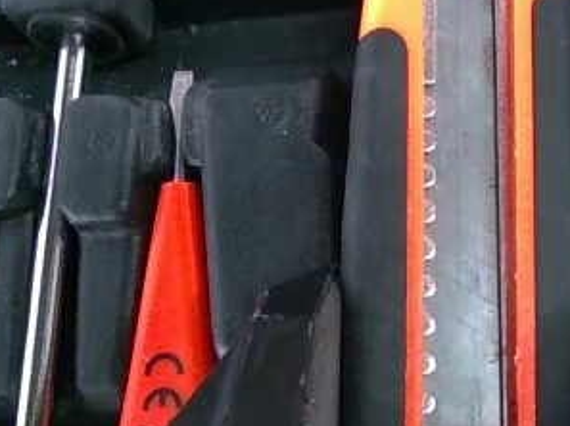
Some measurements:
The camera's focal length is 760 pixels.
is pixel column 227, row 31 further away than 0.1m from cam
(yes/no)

Yes.

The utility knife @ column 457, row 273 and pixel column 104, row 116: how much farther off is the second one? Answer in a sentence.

Subtracting the depth of the utility knife @ column 457, row 273 from that of pixel column 104, row 116 gives 0.027m.

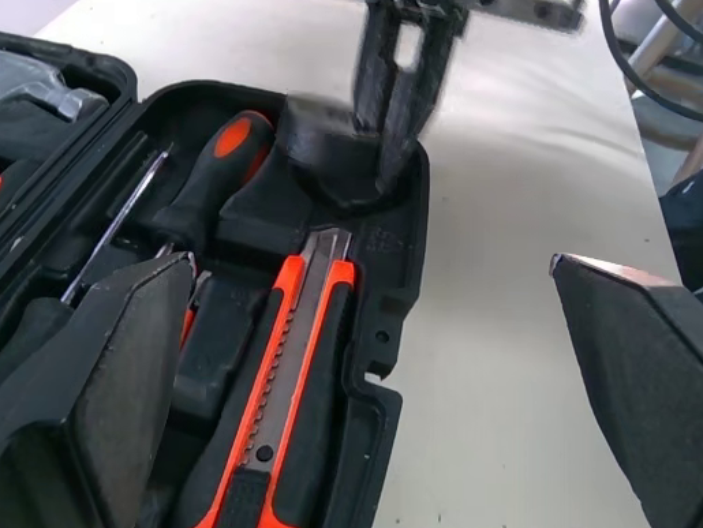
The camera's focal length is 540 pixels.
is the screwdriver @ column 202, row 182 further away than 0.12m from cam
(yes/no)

Yes.

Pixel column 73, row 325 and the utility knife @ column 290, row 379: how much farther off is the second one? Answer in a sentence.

Subtracting the depth of pixel column 73, row 325 from that of the utility knife @ column 290, row 379 gives 0.106m.

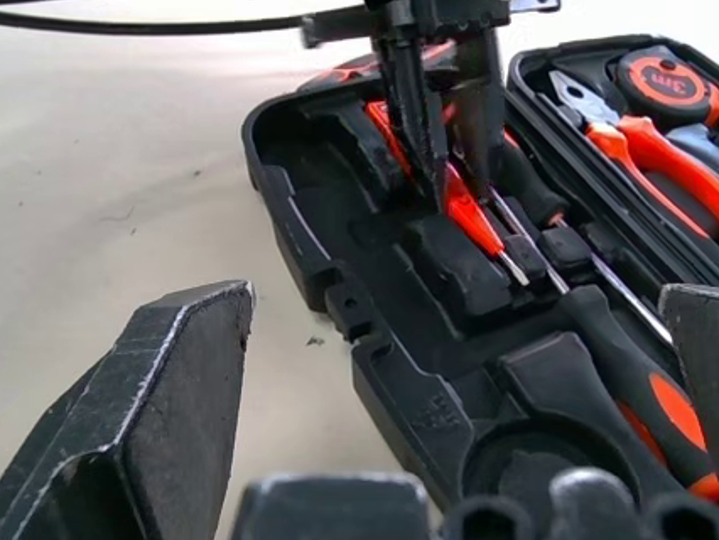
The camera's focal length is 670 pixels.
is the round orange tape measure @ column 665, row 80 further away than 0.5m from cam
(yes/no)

No.

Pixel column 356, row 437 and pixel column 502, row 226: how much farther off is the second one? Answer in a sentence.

Subtracting the depth of pixel column 356, row 437 from that of pixel column 502, row 226 gives 0.052m.

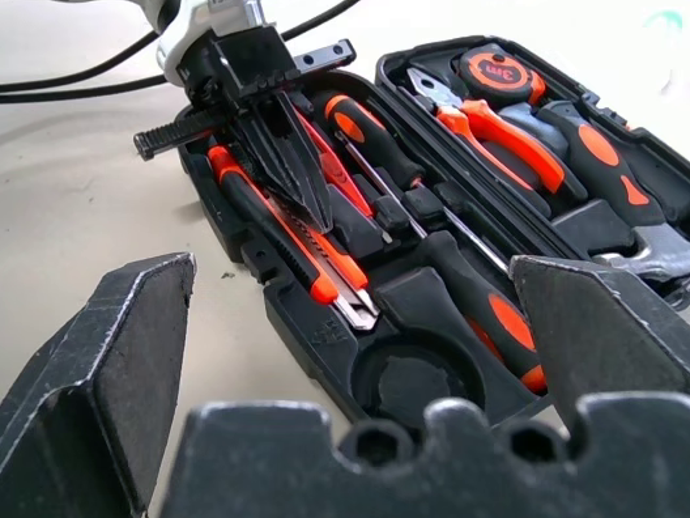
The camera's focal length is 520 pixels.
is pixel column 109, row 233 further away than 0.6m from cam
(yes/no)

No.

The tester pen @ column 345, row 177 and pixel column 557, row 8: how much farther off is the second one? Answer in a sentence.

Subtracting the depth of the tester pen @ column 345, row 177 from that of pixel column 557, row 8 gives 0.209m.

